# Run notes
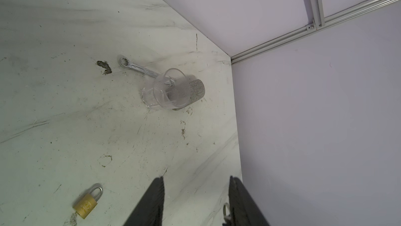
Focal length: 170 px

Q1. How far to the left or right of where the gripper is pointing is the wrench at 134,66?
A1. The lateral move that lines the hand up with the wrench at 134,66 is 14.6 cm left.

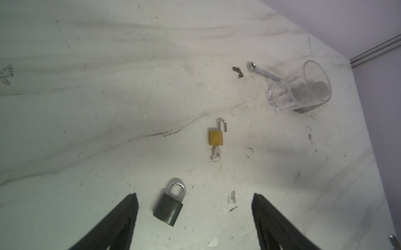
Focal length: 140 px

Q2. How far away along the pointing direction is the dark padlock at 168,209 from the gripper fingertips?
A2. Depth-wise, along the approach, the dark padlock at 168,209 lies in front of the fingers by 6.2 cm.

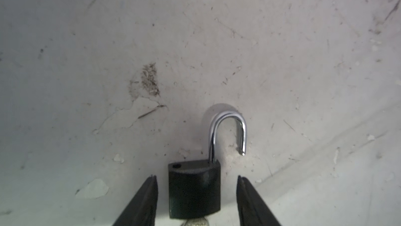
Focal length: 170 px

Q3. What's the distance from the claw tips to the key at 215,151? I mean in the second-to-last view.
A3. Distance from the claw tips to the key at 215,151 is estimated at 15.8 cm.

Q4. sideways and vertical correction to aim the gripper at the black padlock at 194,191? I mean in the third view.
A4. The sideways and vertical offset from the gripper's axis to the black padlock at 194,191 is 0.2 cm left and 0.4 cm down.

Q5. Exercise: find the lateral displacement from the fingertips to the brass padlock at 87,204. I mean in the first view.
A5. Seen from the wrist camera, the brass padlock at 87,204 is offset from the fingertips by 17.3 cm left.

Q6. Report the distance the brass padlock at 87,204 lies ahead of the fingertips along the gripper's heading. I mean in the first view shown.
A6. Measured along the approach axis, the fingertips are short of the brass padlock at 87,204 by 10.4 cm.

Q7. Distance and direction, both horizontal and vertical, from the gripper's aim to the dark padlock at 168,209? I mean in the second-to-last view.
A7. The planar move that aligns the end effector with the dark padlock at 168,209 is 3.7 cm left and 9.7 cm down.

